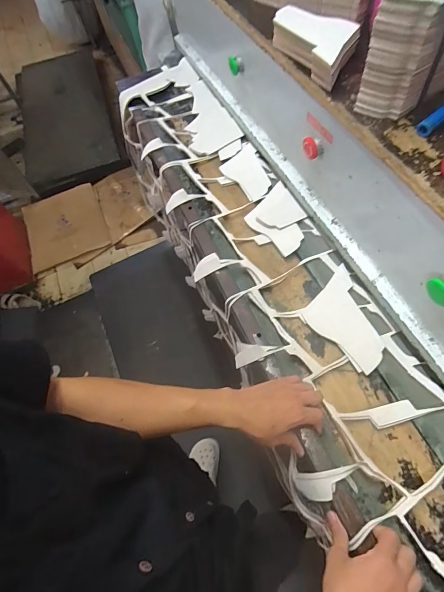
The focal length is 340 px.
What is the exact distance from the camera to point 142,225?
220.8 centimetres

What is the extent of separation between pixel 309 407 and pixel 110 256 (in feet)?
6.275

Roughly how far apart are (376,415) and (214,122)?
0.825 meters

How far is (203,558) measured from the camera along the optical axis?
401 millimetres

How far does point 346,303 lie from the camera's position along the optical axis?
2.048 feet

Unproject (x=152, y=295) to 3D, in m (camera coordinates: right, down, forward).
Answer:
(-0.371, -0.015, 1.864)

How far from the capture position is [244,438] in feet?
4.509

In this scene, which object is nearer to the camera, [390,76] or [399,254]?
[390,76]

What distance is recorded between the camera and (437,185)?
389 mm

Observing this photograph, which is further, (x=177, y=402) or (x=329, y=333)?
(x=329, y=333)

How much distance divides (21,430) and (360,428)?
46.4cm

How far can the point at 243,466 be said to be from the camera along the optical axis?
1334 mm

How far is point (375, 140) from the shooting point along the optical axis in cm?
43.6

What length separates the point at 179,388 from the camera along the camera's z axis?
0.496 meters

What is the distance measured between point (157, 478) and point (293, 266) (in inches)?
16.98

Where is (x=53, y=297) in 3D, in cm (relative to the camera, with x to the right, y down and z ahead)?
(-101.1, -0.7, 212.3)

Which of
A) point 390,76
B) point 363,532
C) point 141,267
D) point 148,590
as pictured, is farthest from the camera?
point 141,267

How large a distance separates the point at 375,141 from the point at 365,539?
52.4cm

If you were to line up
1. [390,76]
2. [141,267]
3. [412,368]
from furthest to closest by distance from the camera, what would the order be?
1. [141,267]
2. [412,368]
3. [390,76]

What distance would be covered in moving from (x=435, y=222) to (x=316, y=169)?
0.254m

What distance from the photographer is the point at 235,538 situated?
52.5 cm

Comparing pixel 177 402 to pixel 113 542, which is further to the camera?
pixel 177 402

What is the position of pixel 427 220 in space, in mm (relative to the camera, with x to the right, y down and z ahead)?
(339, -126, 527)
